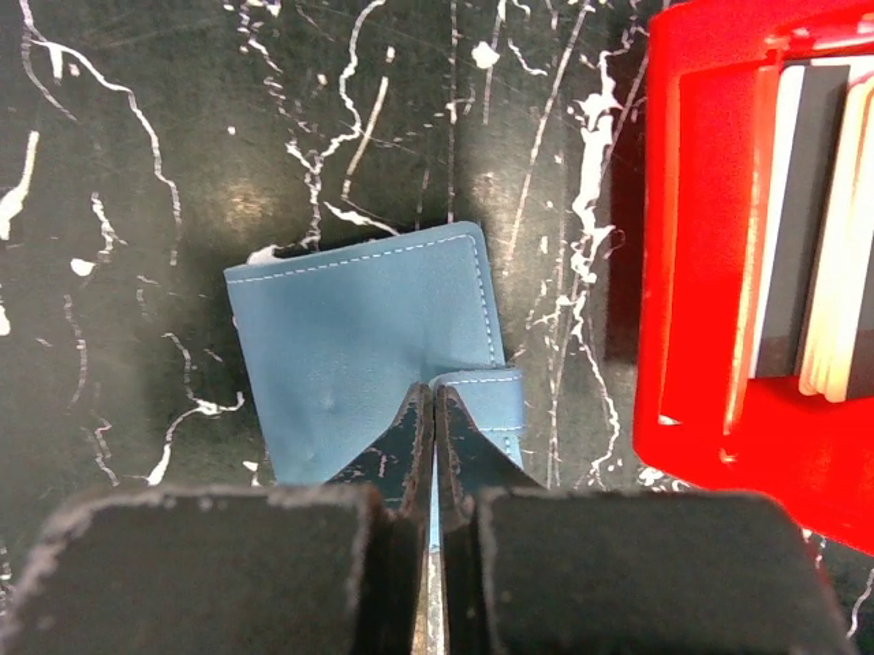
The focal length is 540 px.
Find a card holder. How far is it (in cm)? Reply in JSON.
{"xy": [344, 326], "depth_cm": 15.6}
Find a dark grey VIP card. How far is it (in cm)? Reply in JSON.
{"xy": [787, 280], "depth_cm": 15.0}
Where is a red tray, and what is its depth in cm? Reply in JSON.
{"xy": [720, 430], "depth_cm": 13.9}
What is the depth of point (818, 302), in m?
0.149
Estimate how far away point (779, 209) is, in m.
0.144
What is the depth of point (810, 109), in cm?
13.6
